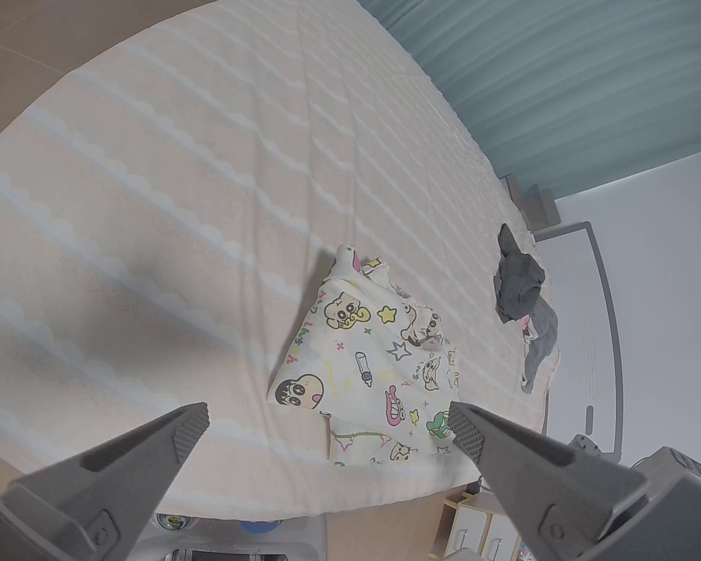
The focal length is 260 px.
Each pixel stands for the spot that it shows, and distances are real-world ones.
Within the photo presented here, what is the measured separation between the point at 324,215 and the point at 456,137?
0.91 m

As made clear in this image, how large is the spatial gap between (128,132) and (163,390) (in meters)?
0.25

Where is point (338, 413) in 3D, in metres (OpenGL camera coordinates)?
(-0.011, -0.137, -0.246)

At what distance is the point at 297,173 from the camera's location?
320mm

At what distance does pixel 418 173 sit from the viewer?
57.4 centimetres

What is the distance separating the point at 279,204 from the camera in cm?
29.1

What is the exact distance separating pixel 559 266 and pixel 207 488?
6.668 feet

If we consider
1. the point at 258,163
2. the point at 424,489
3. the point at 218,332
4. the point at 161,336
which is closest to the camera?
the point at 161,336

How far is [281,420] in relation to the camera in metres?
0.23

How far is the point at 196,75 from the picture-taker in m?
0.24

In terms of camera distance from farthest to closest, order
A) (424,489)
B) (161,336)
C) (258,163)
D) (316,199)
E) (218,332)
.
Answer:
(424,489)
(316,199)
(258,163)
(218,332)
(161,336)

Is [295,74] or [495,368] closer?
[295,74]

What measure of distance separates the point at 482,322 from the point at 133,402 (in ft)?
2.36

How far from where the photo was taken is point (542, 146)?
1355mm

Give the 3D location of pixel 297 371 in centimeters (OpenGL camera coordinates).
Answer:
(-4.8, -8.4, -22.7)

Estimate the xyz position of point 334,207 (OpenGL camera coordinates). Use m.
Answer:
(-0.022, 0.103, -0.353)

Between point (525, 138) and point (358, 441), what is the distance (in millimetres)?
1896

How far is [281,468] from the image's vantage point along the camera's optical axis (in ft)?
0.73

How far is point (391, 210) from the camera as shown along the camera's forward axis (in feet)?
1.49

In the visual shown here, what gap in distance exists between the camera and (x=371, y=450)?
0.26 m

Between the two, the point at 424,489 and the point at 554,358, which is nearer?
the point at 424,489

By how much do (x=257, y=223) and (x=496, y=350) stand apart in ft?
2.42

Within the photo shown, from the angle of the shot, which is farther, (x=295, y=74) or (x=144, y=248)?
(x=295, y=74)
